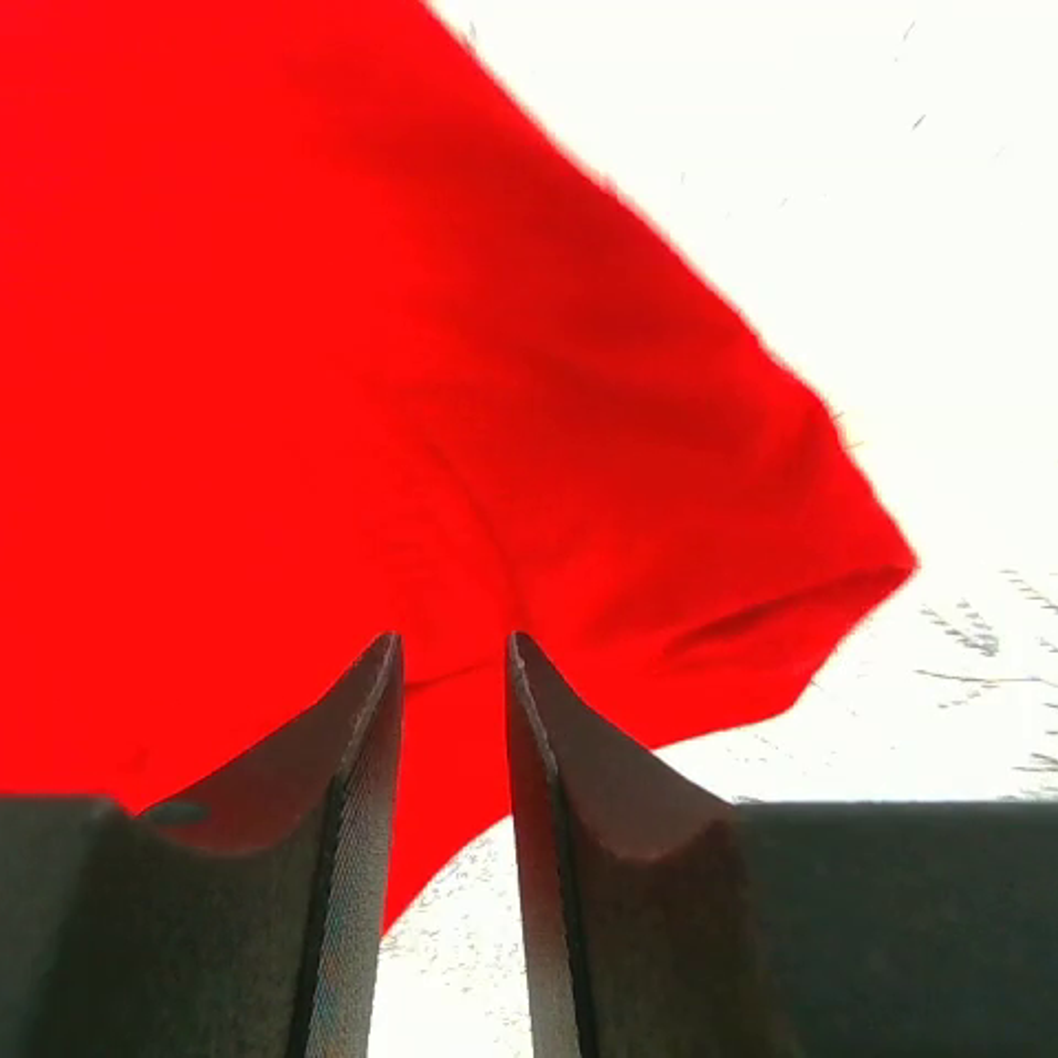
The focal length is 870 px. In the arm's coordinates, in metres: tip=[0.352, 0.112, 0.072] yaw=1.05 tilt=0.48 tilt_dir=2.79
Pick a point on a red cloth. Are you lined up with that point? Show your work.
Red cloth: pixel (206, 347)
Where the gripper would land: (475, 532)
Error right in the picture: about -0.057 m
Error up in the picture: about 0.042 m
Picture right, in the arm's axes = (cos(yaw), sin(yaw)) = (cos(1.05), sin(1.05)) = (0.498, 0.867)
Picture up, in the arm's axes = (-sin(yaw), cos(yaw)) = (-0.867, 0.498)
Move = error right * picture right + error up * picture up = -0.057 * (0.498, 0.867) + 0.042 * (-0.867, 0.498) = (-0.065, -0.029) m
Goal = tip + move = (0.352, 0.112) + (-0.065, -0.029) = (0.287, 0.083) m
Distance to move = sqrt((-0.065)^2 + (-0.029)^2) = 0.071 m
Lined up (within 0.02 m)? 0.071 >= 0.02, so no
